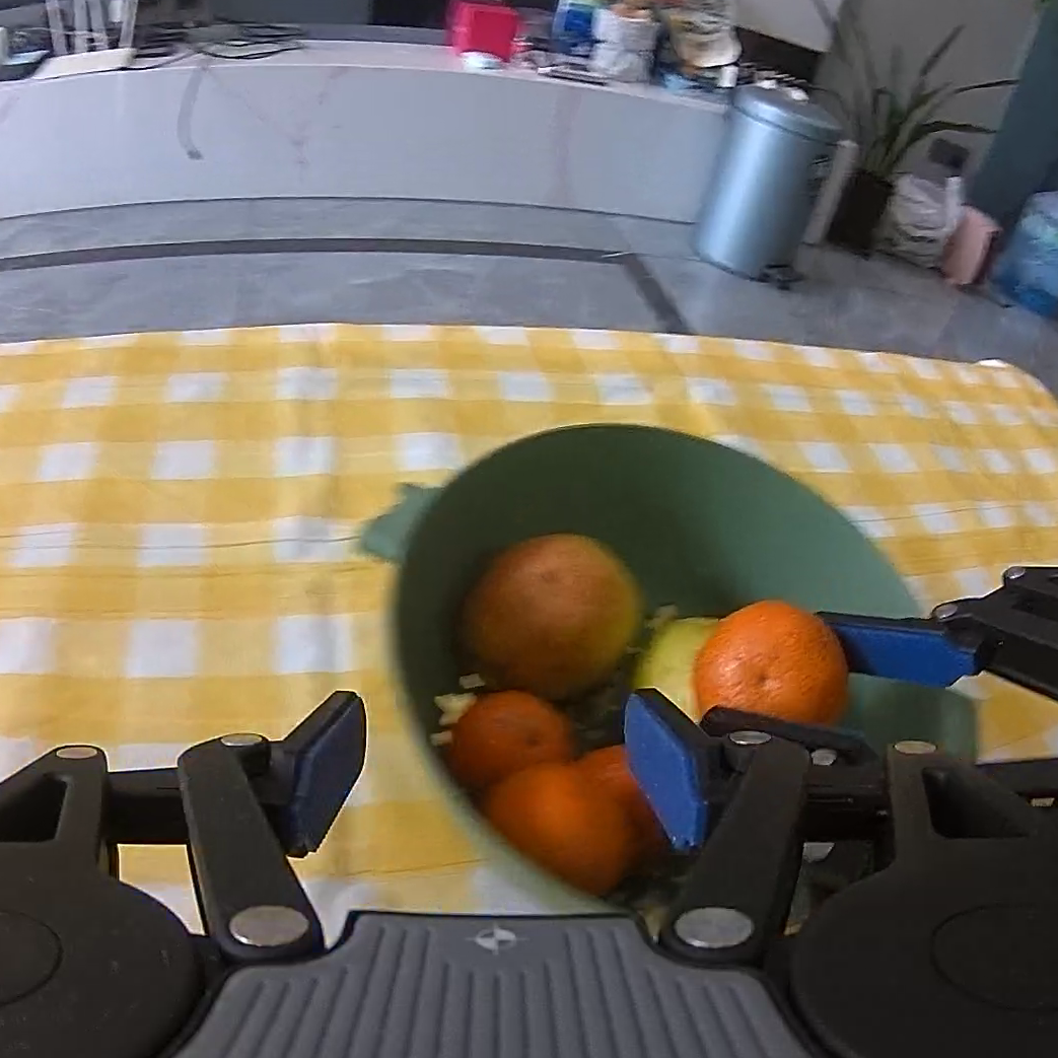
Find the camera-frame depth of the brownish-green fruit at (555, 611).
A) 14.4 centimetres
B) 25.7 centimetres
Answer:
B
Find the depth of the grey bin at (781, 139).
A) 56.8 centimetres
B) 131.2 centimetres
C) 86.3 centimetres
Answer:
B
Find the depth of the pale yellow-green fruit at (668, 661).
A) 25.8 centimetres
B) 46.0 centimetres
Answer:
A
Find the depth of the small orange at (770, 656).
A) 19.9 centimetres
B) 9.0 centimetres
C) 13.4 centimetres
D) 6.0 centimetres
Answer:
A
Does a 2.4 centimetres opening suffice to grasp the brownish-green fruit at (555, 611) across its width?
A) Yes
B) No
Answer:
B
